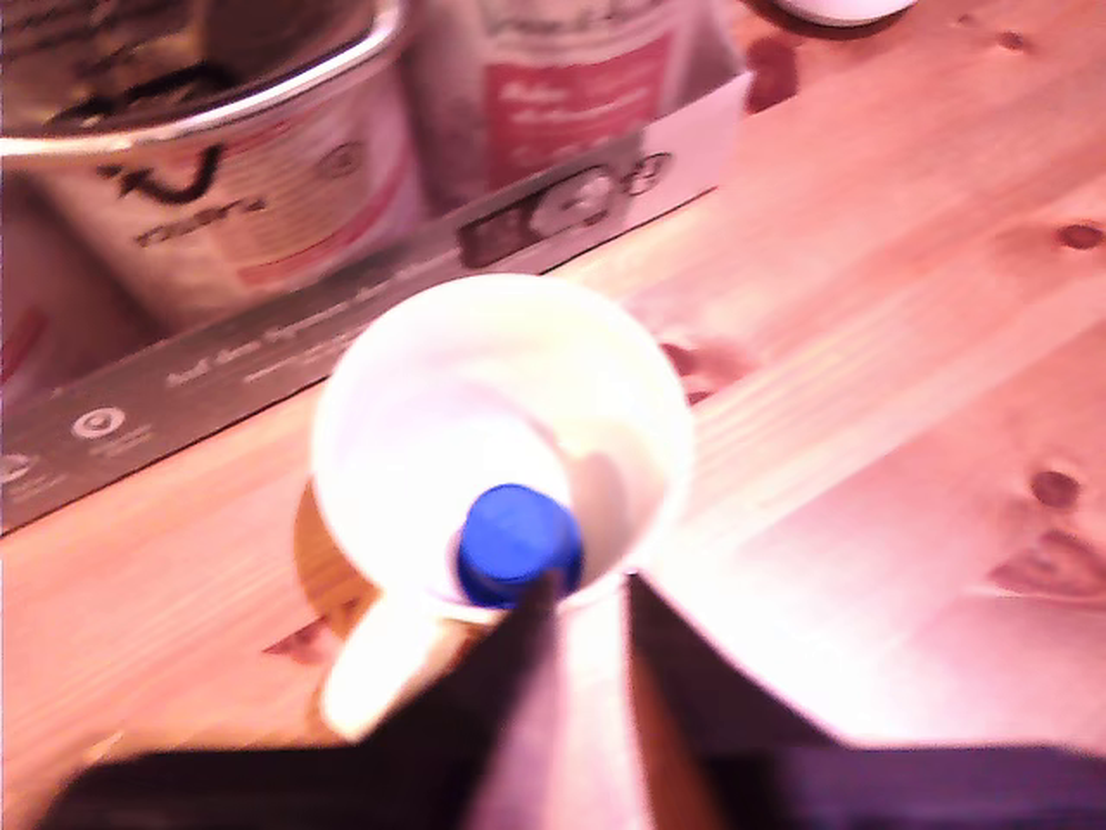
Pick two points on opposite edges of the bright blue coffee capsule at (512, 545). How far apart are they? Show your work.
Actual size ≈ 3.2 cm
Edges: (460, 545), (581, 545)
Size in pixels = 581 - 460 = 121 px
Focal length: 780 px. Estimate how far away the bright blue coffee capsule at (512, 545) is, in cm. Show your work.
Distance from the camera = focal length × actual size / size in pixels = 780 × 3.2 / 121 = 20.6 cm
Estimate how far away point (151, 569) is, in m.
0.238
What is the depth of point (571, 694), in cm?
22.6
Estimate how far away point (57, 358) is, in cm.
20.9
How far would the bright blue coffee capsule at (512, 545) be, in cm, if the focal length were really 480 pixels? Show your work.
Distance from the camera = focal length × actual size / size in pixels = 480 × 3.2 / 121 = 12.7 cm
